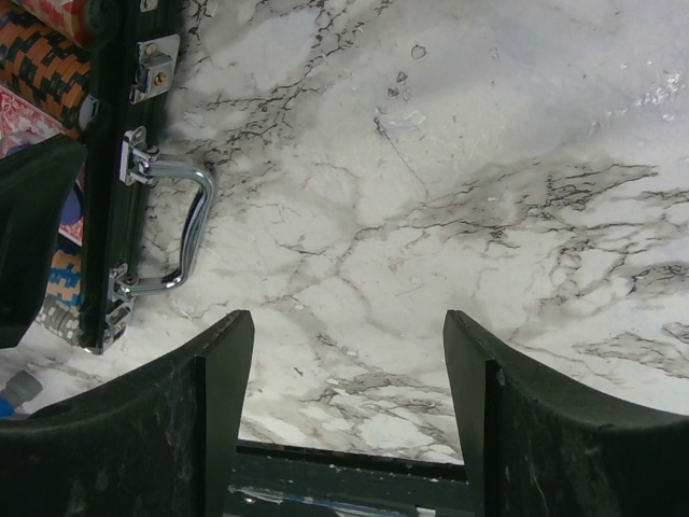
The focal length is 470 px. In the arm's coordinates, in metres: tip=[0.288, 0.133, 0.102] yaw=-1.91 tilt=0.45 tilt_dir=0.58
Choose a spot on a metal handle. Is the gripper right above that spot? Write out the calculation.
Metal handle: pixel (206, 210)
Spot straight below the gripper: (424, 198)
Offset right in the image ≈ -0.119 m
Offset up in the image ≈ -0.022 m
Image right, in the arm's axes = (cos(yaw), sin(yaw)) = (cos(-1.91), sin(-1.91)) = (-0.333, -0.943)
Image up, in the arm's axes = (-sin(yaw), cos(yaw)) = (0.943, -0.333)
Move = offset right × image right + offset up × image up = -0.119 × (-0.333, -0.943) + (-0.022) × (0.943, -0.333) = (0.019, 0.120) m
New position = tip + move = (0.288, 0.133) + (0.019, 0.120) = (0.307, 0.253) m
Length of the move = √(0.019² + 0.120²) = 0.121 m
Lined up (within 0.02 m)? 0.121 ≥ 0.02, so no
